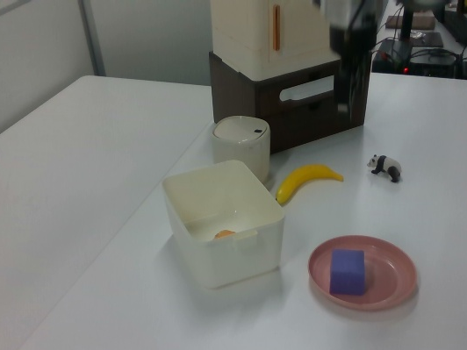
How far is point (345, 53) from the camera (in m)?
0.860
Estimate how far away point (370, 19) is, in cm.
80.1
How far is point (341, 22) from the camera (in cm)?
82.0
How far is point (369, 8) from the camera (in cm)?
79.9
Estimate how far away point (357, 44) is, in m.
0.844
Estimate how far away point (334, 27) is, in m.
0.852
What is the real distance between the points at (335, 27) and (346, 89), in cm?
9.9
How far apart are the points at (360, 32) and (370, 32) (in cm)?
1.9
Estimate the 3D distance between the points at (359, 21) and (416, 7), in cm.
10.5
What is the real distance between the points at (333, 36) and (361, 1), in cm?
8.1
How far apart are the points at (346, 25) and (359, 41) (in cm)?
3.9
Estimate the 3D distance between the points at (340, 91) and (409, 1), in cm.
19.6
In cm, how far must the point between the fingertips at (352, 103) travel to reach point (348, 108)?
5.7
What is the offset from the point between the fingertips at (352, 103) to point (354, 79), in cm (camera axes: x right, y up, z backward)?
-1.3, 2.8, 6.7
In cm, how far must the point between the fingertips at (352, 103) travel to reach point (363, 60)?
8.6
